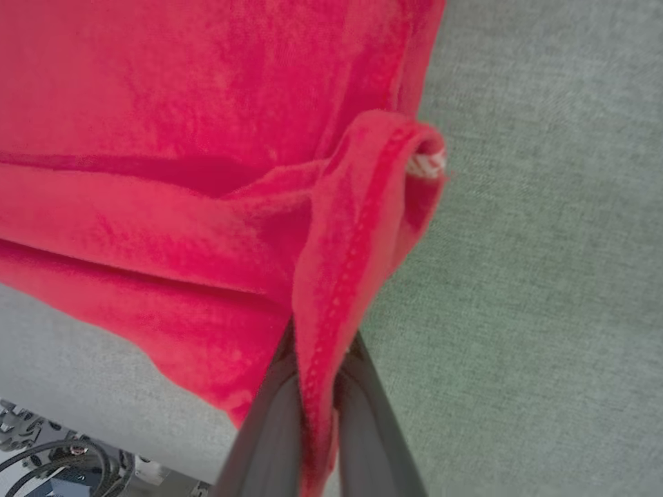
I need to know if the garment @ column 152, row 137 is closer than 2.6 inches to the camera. No.
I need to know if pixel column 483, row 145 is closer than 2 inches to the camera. No.
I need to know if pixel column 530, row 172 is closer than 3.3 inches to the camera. No.
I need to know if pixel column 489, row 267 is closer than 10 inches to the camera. Yes.
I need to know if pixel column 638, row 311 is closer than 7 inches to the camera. Yes.
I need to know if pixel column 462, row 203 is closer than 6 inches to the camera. Yes.
